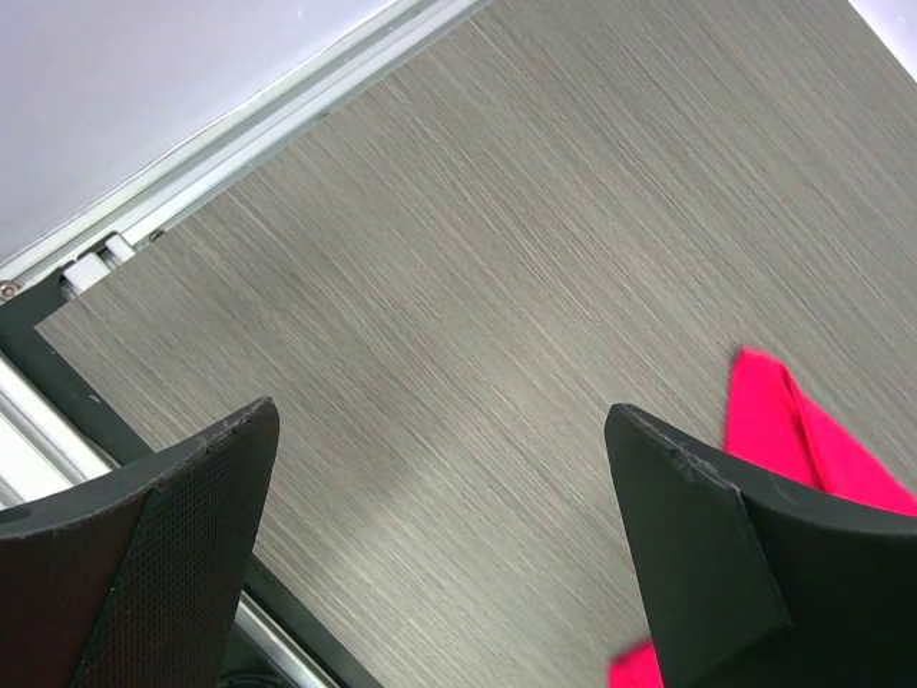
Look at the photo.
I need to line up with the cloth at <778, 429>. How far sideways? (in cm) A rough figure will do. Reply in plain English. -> It comes to 25 centimeters right.
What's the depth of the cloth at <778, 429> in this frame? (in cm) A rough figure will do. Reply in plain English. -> Around 43 centimeters.
